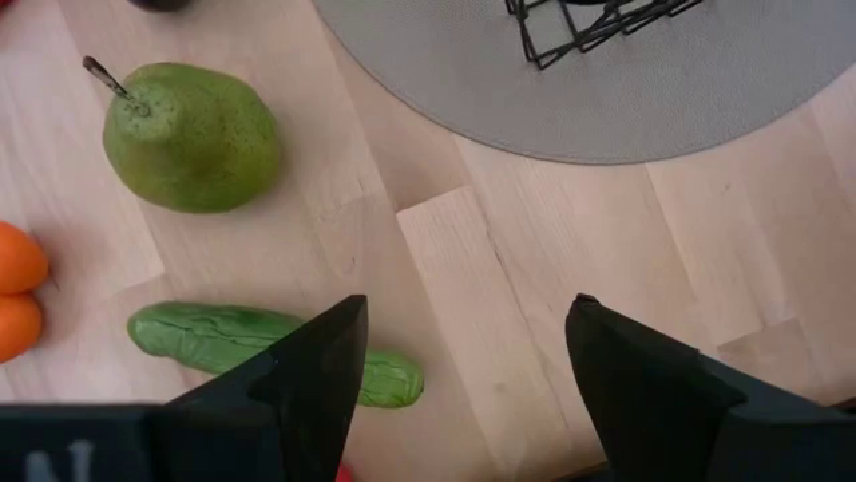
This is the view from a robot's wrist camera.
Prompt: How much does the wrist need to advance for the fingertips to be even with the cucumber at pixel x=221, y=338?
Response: Looking down the gripper's axis, the fingertips are behind the cucumber at pixel x=221, y=338 by 8.8 centimetres.

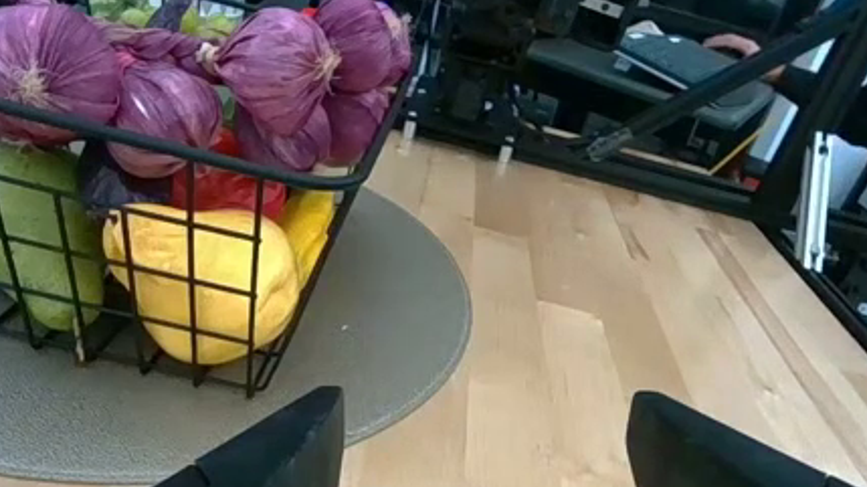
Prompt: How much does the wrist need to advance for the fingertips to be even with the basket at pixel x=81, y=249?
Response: Looking down the gripper's axis, the fingertips are behind the basket at pixel x=81, y=249 by 18.6 centimetres.

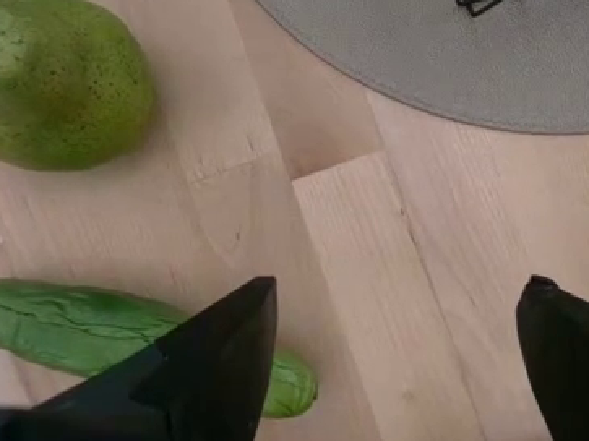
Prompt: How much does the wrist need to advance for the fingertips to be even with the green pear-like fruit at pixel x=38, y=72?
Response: Looking down the gripper's axis, the fingertips are behind the green pear-like fruit at pixel x=38, y=72 by 8.3 centimetres.

